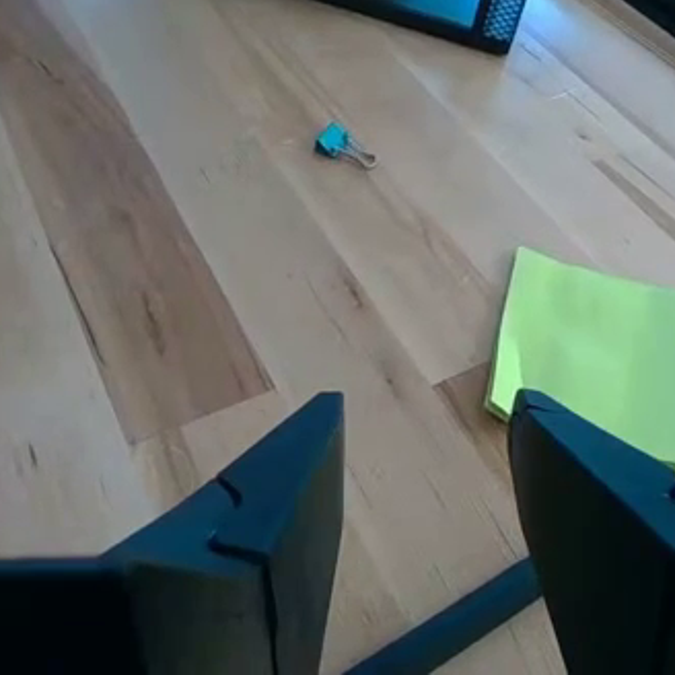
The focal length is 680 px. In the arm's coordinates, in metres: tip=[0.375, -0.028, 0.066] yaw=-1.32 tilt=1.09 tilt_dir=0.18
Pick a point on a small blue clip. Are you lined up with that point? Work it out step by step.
Small blue clip: pixel (342, 140)
Going straight down, the gripper lands at: (372, 586)
Offset right in the picture ~ -0.015 m
Offset up in the picture ~ 0.173 m
Picture right, in the arm's axes = (cos(yaw), sin(yaw)) = (cos(-1.32), sin(-1.32)) = (0.248, -0.969)
Picture up, in the arm's axes = (-sin(yaw), cos(yaw)) = (0.969, 0.248)
Move = offset right * picture right + offset up * picture up = -0.015 * (0.248, -0.969) + 0.173 * (0.969, 0.248) = (0.164, 0.057) m
New position = tip + move = (0.375, -0.028) + (0.164, 0.057) = (0.539, 0.029) m
Length of the move = sqrt(0.164**2 + 0.057**2) = 0.174 m
Lined up (within 0.02 m)? 0.174 >= 0.02, so no
